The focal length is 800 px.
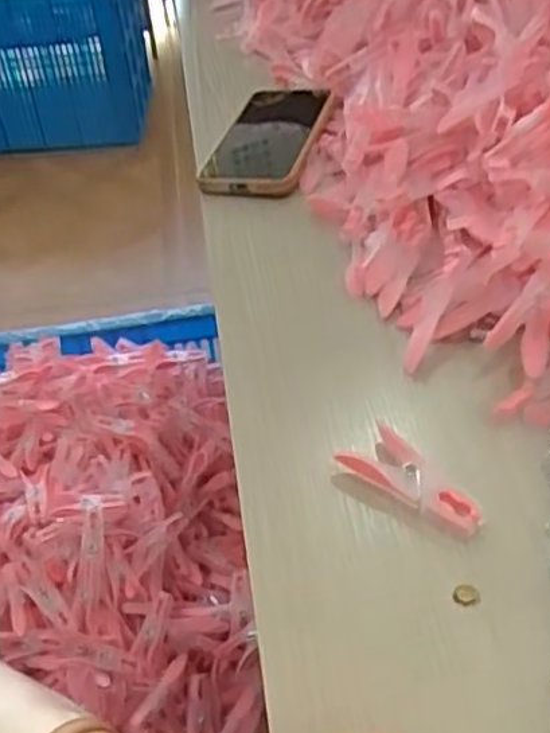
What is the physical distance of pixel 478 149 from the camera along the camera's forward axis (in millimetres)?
532

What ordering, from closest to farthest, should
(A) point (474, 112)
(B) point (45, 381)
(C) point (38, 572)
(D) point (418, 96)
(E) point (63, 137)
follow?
1. (A) point (474, 112)
2. (D) point (418, 96)
3. (C) point (38, 572)
4. (B) point (45, 381)
5. (E) point (63, 137)

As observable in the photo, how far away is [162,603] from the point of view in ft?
2.430

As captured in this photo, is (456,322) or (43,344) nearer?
(456,322)

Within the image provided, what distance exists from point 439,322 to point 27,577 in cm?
50.6

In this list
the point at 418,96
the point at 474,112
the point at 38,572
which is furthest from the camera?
the point at 38,572

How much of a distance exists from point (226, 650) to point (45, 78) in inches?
85.11

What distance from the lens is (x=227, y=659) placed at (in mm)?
739

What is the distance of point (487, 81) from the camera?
561 millimetres

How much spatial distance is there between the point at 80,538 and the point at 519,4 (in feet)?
1.896

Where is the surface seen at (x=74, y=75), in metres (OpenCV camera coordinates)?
(-0.580, -0.811, 2.501)

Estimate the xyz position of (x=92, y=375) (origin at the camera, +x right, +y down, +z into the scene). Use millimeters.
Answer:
(-212, 16, 938)

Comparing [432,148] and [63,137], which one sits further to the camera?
[63,137]

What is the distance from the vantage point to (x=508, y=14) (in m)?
0.602

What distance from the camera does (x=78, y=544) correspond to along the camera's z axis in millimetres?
780

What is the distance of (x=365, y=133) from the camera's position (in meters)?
0.608

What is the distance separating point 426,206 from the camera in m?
0.562

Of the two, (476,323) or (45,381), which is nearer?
(476,323)

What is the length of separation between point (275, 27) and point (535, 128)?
0.404 meters

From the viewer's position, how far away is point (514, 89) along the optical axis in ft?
1.788

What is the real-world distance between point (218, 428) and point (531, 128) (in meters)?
0.491

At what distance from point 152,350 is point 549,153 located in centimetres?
59.6

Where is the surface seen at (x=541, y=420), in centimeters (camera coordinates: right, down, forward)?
(13.9, 3.0, 42.1)
